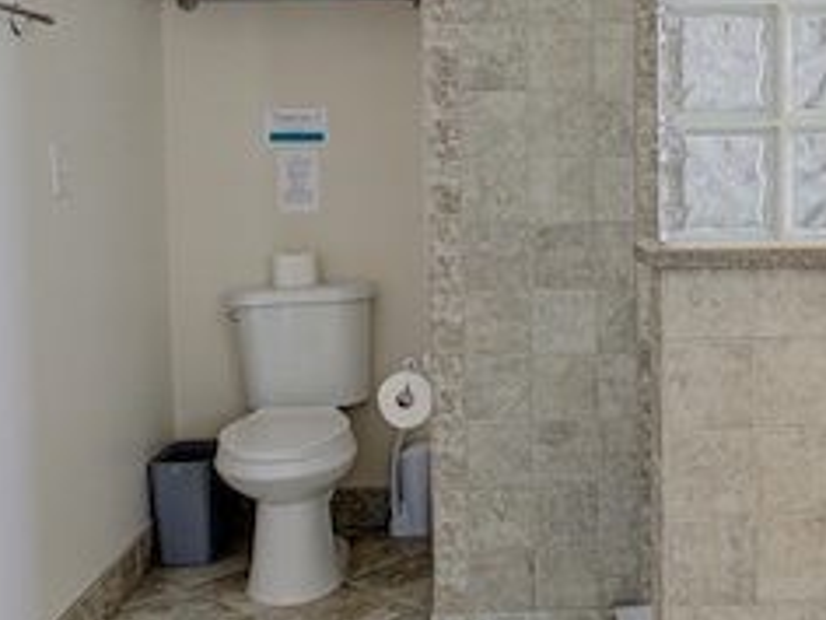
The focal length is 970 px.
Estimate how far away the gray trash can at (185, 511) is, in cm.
294.5
